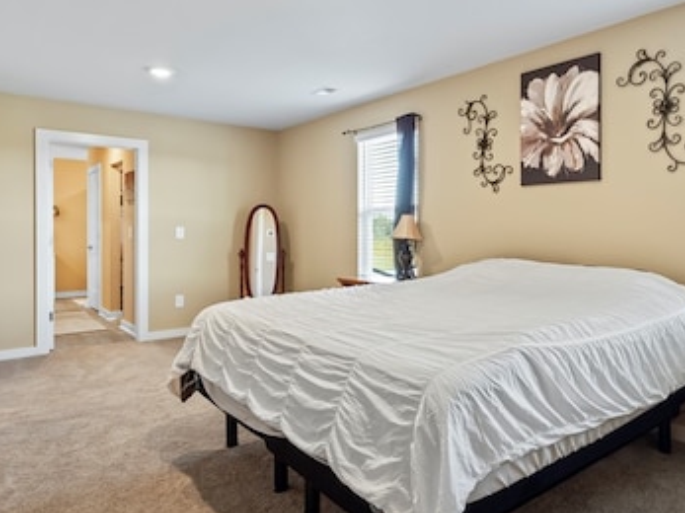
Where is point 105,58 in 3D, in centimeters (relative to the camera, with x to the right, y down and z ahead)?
(-160, -139, 386)

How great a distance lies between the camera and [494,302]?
2.51m

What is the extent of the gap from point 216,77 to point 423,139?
170cm

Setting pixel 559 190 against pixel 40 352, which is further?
pixel 40 352

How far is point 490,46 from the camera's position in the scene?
3.26m

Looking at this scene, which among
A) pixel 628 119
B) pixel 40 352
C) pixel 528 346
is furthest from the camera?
pixel 40 352

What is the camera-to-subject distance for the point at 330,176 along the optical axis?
17.9ft

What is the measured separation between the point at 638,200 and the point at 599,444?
5.08ft

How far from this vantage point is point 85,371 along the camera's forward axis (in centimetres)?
459

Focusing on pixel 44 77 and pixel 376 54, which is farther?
pixel 44 77

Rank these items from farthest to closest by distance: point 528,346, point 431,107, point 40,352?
point 40,352
point 431,107
point 528,346

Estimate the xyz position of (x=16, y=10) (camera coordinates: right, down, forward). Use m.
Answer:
(-1.73, -1.35, 3.10)

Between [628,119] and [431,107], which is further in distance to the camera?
[431,107]

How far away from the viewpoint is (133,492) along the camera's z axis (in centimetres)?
250

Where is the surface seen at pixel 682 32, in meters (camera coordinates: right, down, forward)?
(1.83, -1.21, 2.48)

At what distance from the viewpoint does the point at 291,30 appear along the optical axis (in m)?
3.17

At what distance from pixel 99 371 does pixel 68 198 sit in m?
5.28

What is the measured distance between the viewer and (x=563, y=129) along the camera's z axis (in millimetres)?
3093

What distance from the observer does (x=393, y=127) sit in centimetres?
453

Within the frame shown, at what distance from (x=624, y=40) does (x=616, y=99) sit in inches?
13.4

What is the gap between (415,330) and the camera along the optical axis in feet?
6.43

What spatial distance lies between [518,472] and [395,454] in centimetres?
39

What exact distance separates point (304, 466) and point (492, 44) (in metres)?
2.74
